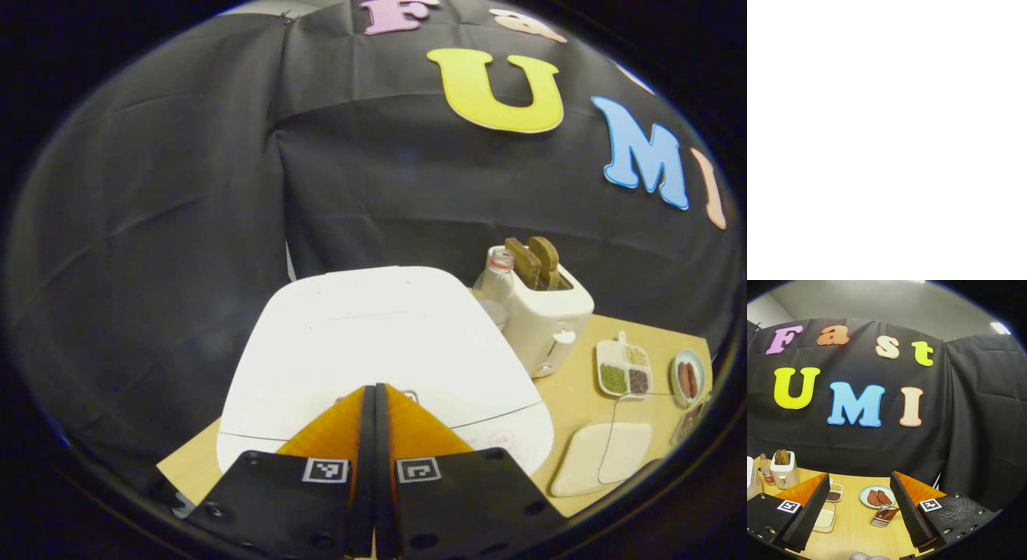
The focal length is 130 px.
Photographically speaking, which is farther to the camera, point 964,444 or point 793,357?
point 964,444

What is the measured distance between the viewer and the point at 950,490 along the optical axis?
71.3cm

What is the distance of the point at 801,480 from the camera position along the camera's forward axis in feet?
1.722

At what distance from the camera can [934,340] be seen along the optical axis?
3.211 ft

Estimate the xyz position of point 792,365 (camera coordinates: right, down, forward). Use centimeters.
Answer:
(-61.0, -44.0, 59.1)

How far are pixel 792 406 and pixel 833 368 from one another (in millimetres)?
392

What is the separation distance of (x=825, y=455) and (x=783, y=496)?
0.789 metres

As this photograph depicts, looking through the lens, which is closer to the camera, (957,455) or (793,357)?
(793,357)

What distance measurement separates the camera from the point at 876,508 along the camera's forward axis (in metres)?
0.459

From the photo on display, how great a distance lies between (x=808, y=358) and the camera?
24.69 inches

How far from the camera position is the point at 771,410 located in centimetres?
56.5

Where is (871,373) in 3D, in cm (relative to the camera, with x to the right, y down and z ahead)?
(-8.8, -35.9, 78.9)

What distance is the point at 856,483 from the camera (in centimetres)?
66.3

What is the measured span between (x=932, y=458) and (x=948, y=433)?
25.2 cm

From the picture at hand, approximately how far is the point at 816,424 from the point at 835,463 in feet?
1.108

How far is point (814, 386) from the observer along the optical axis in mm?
672

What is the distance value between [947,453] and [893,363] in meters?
0.882

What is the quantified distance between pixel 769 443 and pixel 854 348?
99.8cm

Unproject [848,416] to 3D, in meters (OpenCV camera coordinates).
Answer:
(-0.241, -0.022, 0.773)

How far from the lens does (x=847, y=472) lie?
0.808 meters

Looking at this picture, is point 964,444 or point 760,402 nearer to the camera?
point 760,402
